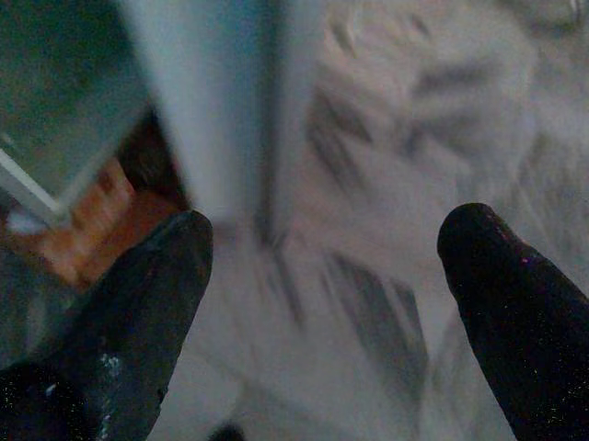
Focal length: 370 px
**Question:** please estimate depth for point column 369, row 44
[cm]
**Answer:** ~113.2 cm.

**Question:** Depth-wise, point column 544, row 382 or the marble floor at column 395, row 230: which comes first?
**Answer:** Point column 544, row 382.

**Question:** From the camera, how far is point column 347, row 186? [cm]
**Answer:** ~90.4 cm.

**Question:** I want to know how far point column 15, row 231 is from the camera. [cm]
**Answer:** ~57.6 cm.

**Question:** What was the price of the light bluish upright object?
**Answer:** The photo cannot tell.

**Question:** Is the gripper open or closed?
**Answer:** The gripper is open, as its two fingers are apart.

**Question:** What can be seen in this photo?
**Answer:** The photo shows two dark gripper fingers, a pale floor with grey markings, a light bluish upright surface, a greenish panel with a pale edge, and something orange-brown.

